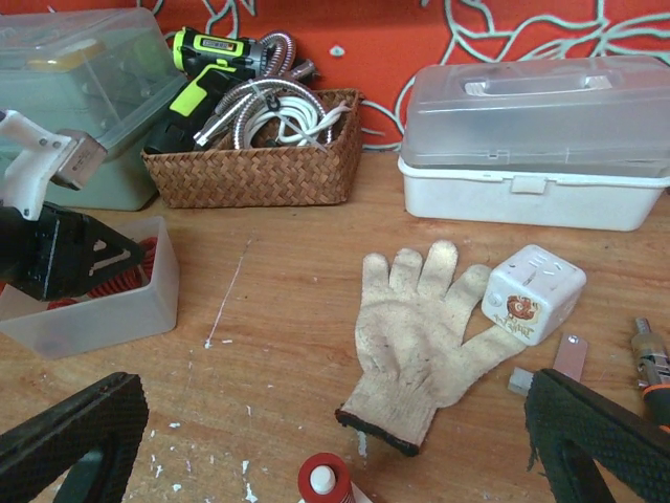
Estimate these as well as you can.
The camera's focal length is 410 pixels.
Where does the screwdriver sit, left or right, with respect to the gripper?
right
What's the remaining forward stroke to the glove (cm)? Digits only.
18.5
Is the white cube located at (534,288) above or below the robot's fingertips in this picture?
above
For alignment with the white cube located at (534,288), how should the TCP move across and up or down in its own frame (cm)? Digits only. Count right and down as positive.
[+15.5, +9.8]
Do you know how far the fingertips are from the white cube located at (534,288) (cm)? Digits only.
27.3
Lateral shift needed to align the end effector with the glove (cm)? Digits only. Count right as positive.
+6.9
